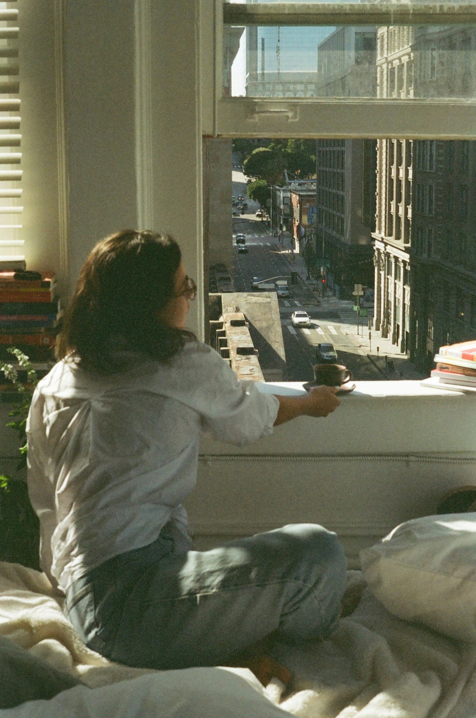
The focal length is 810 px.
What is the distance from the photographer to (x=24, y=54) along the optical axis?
2.50m

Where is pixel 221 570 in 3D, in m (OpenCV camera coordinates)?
(-0.03, 0.44, 1.68)

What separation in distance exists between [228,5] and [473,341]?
4.30 ft

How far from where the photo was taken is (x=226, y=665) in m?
1.70

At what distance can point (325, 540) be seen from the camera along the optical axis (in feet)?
5.84

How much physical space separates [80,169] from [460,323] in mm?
1291

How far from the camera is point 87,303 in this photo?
5.72 ft

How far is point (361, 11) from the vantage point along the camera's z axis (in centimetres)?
252

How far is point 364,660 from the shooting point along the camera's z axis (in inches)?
68.6

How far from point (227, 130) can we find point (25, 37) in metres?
0.68

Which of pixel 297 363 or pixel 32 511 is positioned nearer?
pixel 32 511

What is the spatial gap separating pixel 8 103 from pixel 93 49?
35 cm

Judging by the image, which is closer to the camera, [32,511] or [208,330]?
[32,511]

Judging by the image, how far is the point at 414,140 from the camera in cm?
259

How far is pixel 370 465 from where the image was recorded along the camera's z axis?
2.56 m

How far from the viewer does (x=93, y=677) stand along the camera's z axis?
1.58 meters

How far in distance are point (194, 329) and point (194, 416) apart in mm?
919

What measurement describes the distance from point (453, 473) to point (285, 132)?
1.21 metres

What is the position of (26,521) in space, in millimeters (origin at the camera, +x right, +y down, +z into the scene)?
(-601, 463, 2303)

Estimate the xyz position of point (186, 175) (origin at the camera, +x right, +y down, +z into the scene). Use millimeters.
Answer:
(-163, -578, 2547)
